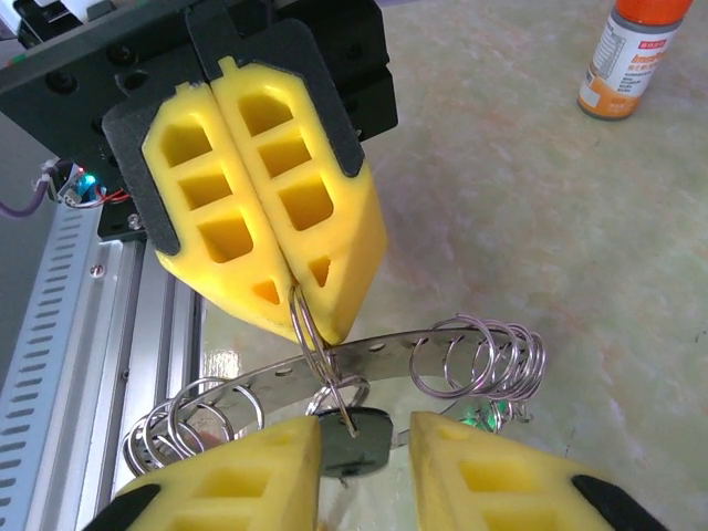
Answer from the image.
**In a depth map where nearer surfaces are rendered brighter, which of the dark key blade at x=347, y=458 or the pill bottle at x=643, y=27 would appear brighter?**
the dark key blade

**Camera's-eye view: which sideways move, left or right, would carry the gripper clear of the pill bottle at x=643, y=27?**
left

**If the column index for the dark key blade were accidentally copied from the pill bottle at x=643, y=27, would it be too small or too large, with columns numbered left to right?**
too large

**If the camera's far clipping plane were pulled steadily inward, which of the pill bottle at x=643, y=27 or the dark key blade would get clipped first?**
the pill bottle

